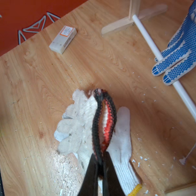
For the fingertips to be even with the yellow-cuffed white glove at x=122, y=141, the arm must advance 11 centimetres.
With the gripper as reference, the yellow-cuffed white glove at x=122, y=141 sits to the right.
